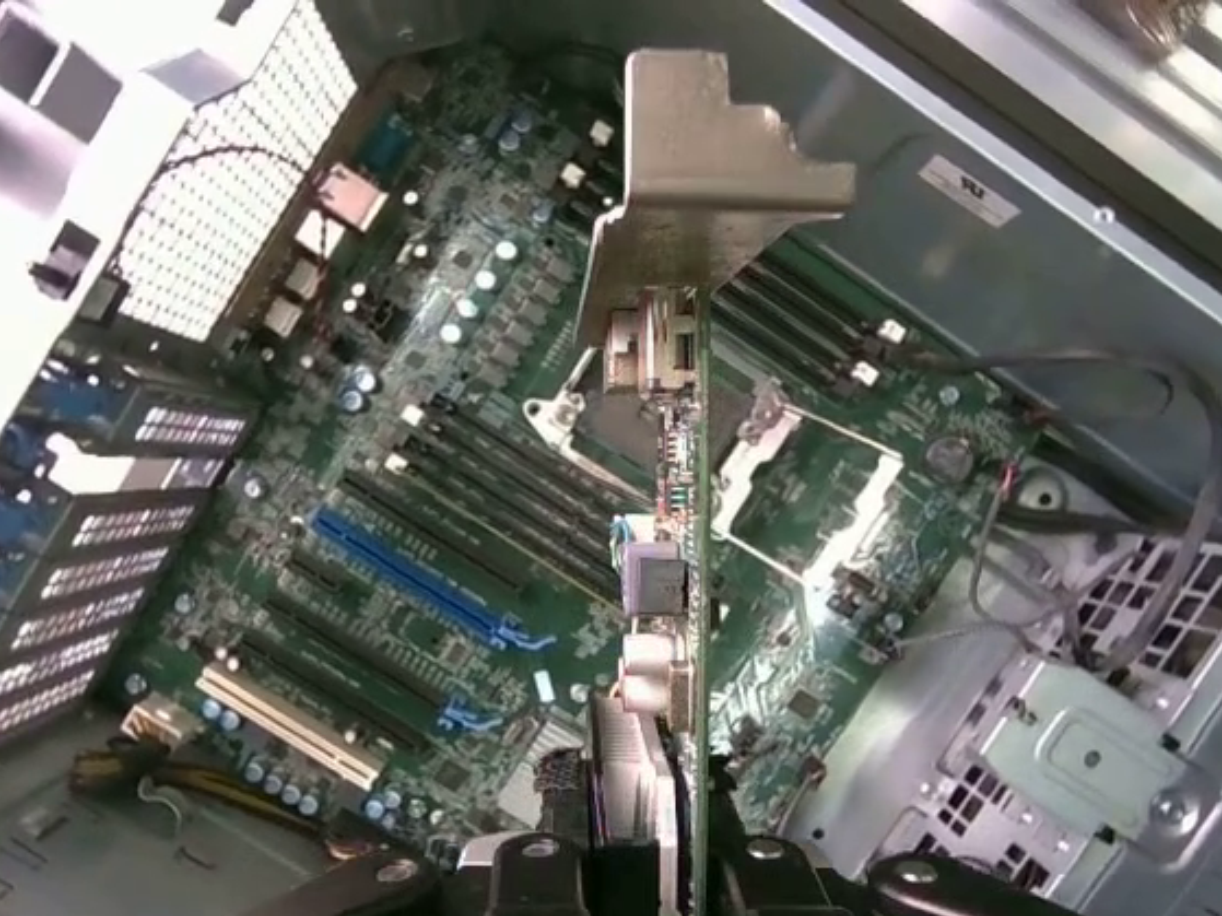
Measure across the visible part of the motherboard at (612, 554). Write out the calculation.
Physical size: about 30.3 cm
Edges: (255, 330), (854, 707)
Size in pixels = sqrt((854 - 255)^2 + (707 - 330)^2) = 708 px
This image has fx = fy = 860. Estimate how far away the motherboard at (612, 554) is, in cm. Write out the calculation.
Distance from the camera = focal length * physical size / size in pixels = 860 * 30.3 / 708 = 36.8 cm
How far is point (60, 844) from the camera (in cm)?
28.7
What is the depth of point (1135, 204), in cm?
21.9
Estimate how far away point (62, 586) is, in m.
0.284
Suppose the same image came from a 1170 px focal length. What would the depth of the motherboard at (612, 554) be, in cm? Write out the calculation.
Distance from the camera = focal length * physical size / size in pixels = 1170 * 30.3 / 708 = 50.1 cm
